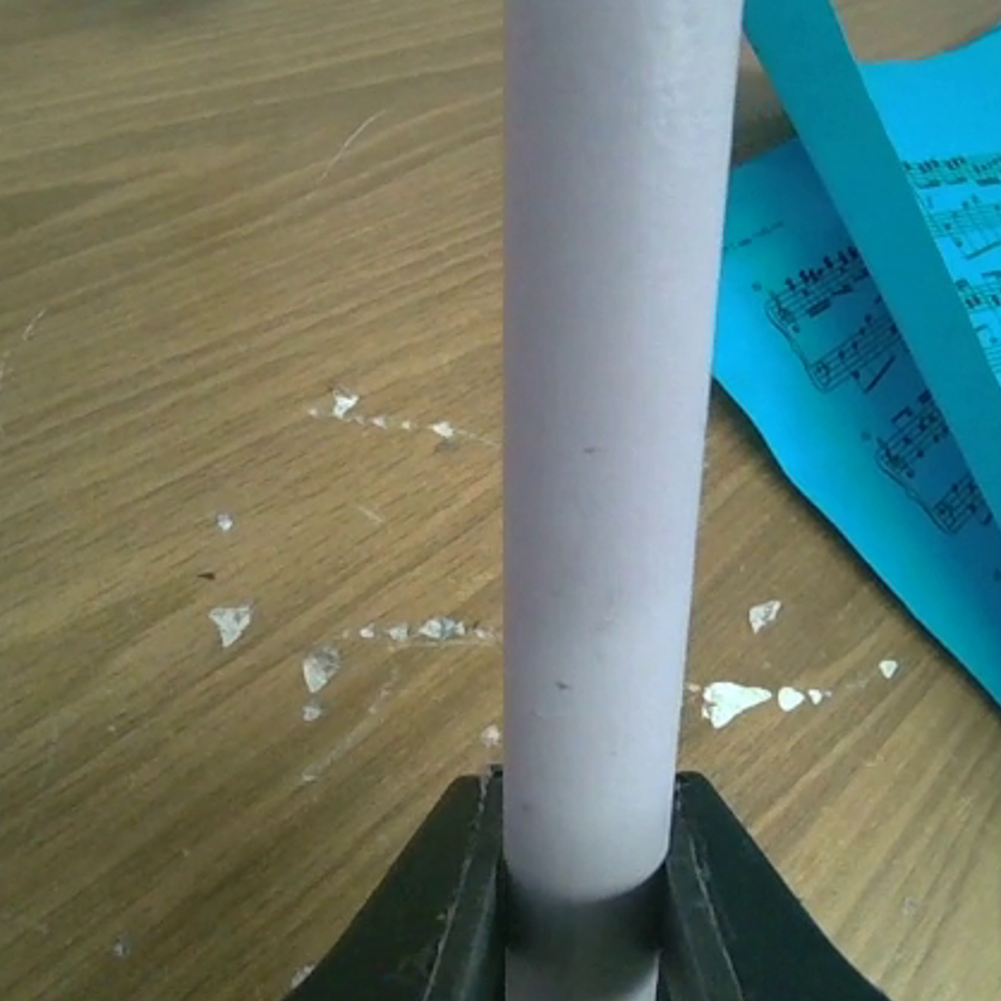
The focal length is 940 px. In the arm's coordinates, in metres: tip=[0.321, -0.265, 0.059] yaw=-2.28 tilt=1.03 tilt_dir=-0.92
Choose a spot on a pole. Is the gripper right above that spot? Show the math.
Pole: pixel (623, 1)
Spot straight below the gripper: (583, 833)
Gap right in the picture ≈ -0.020 m (measured parallel to the ground, though from here the point appears right of the landing spot)
Gap up in the picture ≈ 0.028 m
Picture right, in the arm's axes = (cos(yaw), sin(yaw)) = (cos(-2.28), sin(-2.28)) = (-0.651, -0.759)
Picture up, in the arm's axes = (-sin(yaw), cos(yaw)) = (0.759, -0.651)
Move = gap right × picture right + gap up × picture up = -0.020 × (-0.651, -0.759) + 0.028 × (0.759, -0.651) = (0.034, -0.003) m
New position = tip + move = (0.321, -0.265) + (0.034, -0.003) = (0.355, -0.268) m
Distance to move = √(0.034² + (-0.003)²) = 0.034 m
Lined up (within 0.02 m)? 0.034 ≥ 0.02, so no
